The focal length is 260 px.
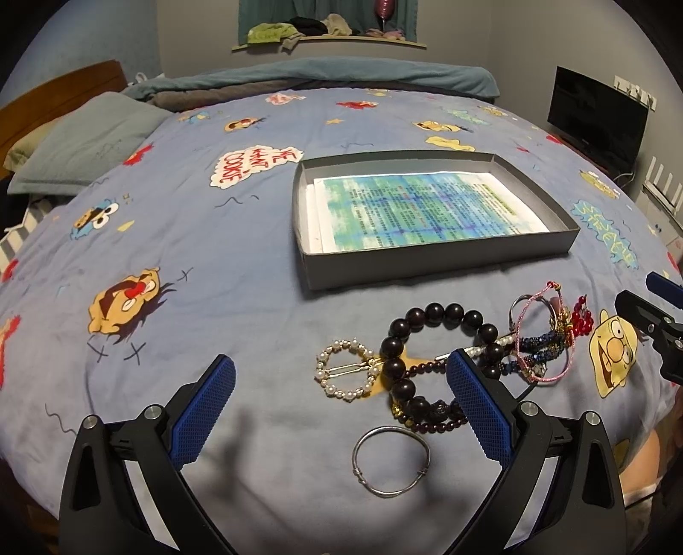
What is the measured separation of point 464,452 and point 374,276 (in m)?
0.141

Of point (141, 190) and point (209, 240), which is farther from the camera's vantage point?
point (141, 190)

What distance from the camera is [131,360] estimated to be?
150mm

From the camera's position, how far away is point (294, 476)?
119 millimetres

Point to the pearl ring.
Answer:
(348, 369)

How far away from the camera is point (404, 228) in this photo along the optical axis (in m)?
0.250

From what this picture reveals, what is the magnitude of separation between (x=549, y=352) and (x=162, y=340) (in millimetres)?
295

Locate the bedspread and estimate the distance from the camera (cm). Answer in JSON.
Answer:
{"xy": [214, 256], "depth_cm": 23.6}

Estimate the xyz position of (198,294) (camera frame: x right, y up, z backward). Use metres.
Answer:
(-0.122, -0.011, -0.202)

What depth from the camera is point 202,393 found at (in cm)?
7.9

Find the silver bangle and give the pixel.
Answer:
(392,461)

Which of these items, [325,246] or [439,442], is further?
[325,246]

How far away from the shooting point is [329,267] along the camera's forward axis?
7.24 inches

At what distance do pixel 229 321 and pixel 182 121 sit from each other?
857 mm

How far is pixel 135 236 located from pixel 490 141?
2.301 feet

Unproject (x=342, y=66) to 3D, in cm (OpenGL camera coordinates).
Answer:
(0.6, 93.6, -86.0)

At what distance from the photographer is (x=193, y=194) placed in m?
0.318

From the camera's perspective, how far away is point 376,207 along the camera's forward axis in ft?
0.912

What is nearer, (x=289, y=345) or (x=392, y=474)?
(x=392, y=474)

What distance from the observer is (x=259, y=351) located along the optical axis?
0.167m
